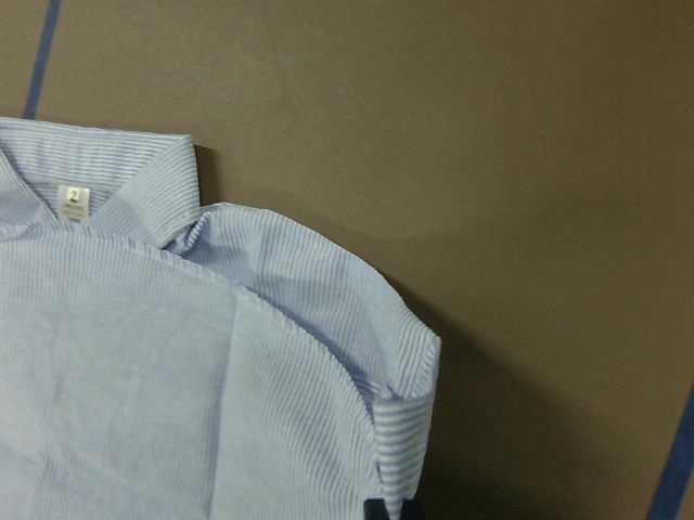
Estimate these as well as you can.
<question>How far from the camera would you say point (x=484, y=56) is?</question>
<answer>23.4cm</answer>
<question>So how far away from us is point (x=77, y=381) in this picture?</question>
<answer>28.6cm</answer>
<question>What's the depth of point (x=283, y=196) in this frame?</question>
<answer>26.4cm</answer>
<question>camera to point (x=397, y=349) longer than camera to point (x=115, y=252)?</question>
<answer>no</answer>
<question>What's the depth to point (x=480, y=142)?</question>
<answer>23.3cm</answer>
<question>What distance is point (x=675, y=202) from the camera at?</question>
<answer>20.9cm</answer>
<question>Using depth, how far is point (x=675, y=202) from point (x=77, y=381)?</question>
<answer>31.5cm</answer>
